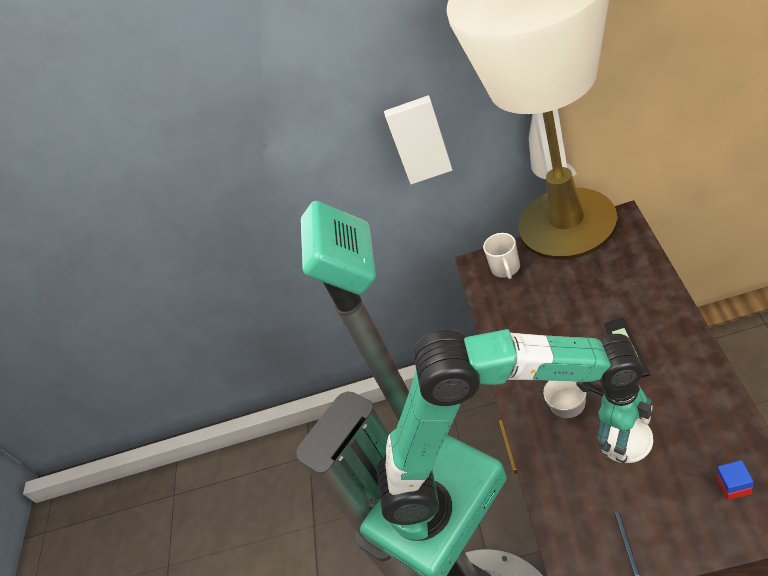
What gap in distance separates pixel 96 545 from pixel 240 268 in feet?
4.442

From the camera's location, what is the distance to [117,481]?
312.4 centimetres

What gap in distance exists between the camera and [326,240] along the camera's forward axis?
3.927ft

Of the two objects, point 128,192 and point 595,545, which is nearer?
point 595,545

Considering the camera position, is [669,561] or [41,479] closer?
[669,561]

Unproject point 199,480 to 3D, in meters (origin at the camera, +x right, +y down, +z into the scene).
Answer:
(-0.761, 0.794, 2.995)

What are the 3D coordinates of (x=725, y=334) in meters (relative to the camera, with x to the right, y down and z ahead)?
(1.266, 0.172, 2.691)

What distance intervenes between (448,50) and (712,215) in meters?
1.086

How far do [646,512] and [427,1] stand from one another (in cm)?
138.0

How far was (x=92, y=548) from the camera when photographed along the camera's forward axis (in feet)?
9.639

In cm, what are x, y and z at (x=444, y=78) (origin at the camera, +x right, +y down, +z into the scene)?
(17.6, -61.1, 211.7)

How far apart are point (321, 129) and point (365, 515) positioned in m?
1.148

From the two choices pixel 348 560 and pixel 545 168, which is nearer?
pixel 545 168

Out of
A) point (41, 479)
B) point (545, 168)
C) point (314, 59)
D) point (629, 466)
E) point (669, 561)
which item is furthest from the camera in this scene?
point (41, 479)

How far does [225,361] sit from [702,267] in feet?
6.029

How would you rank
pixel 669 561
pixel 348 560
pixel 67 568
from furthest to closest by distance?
1. pixel 67 568
2. pixel 348 560
3. pixel 669 561

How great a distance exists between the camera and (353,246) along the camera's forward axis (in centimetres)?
122.9

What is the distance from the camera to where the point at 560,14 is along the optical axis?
149.3 cm

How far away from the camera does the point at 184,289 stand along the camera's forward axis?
2.581 metres

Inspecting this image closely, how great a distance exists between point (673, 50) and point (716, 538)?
1.265 m

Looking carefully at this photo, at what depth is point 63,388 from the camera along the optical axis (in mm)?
2878

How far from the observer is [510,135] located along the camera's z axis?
2290 mm

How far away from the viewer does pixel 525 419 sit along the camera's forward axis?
5.749ft
